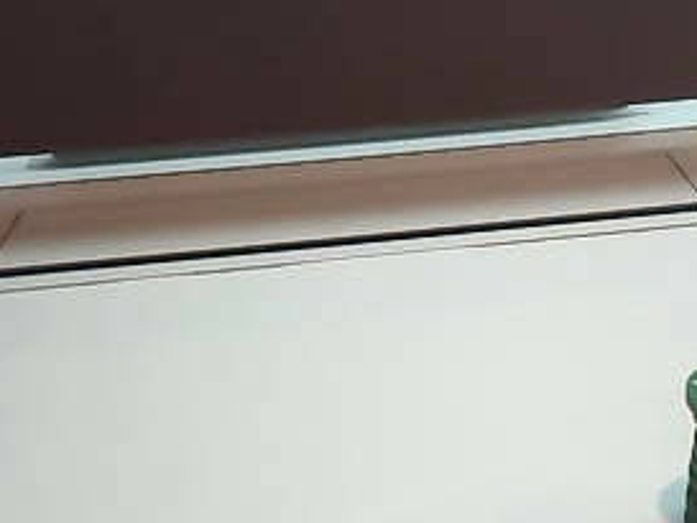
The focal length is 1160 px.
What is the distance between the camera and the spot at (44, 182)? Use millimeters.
743mm

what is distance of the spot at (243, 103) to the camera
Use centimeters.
70.6cm

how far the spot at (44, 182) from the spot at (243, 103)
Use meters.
0.134m

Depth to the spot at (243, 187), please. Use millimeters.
699mm

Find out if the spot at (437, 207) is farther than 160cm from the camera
no

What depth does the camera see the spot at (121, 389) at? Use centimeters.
49.1cm

